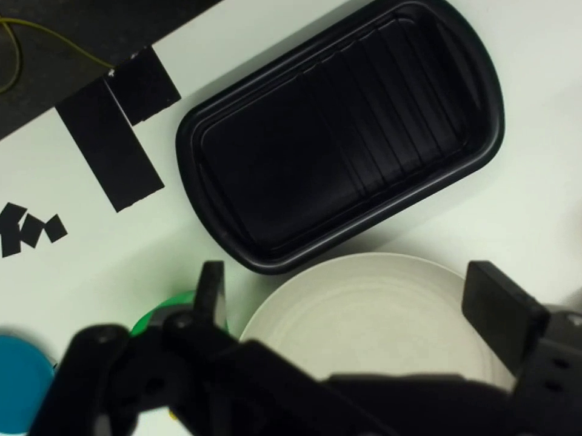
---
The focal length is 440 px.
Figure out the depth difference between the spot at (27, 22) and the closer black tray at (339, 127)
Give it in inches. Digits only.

29.3

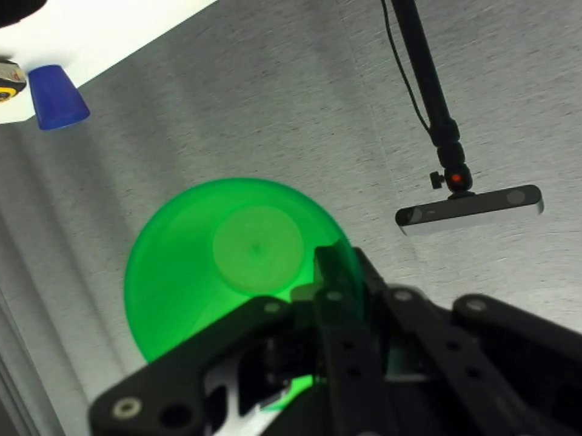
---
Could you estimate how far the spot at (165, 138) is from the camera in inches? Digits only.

44.2

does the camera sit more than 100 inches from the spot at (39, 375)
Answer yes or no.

no

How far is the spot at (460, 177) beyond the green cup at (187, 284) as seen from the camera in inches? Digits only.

15.8

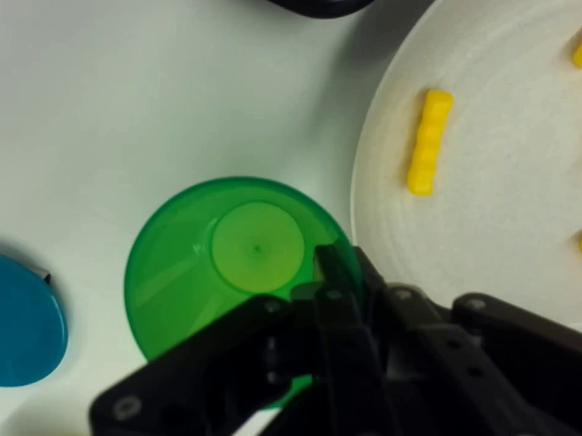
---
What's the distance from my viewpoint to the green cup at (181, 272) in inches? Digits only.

7.2

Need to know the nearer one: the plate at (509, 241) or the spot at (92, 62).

spot at (92, 62)

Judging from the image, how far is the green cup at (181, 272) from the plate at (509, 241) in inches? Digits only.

7.3

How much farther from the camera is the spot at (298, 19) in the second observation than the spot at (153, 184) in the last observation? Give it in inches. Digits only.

27.2

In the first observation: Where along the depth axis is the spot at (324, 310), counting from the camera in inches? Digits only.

15.7

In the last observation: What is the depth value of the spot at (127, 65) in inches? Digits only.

8.8

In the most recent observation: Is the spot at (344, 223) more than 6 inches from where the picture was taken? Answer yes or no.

yes

